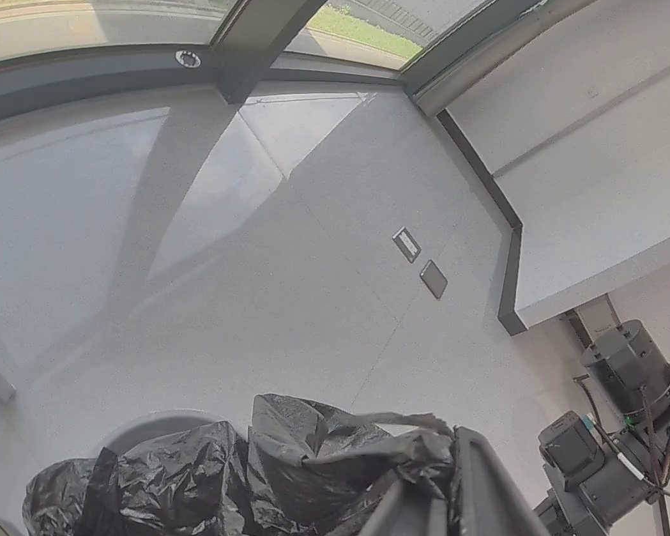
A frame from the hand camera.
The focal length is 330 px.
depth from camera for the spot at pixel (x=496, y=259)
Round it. Approx. 1.7 m
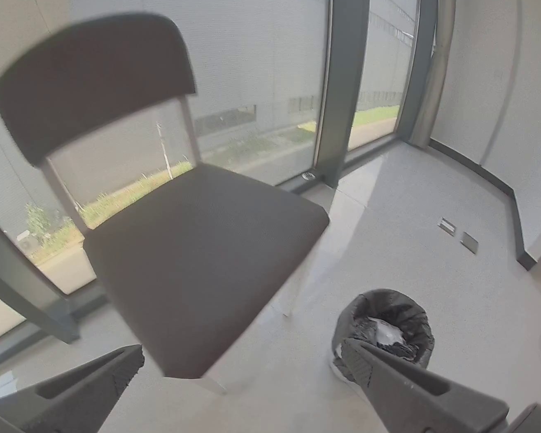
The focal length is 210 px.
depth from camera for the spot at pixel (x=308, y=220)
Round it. Approx. 0.4 m
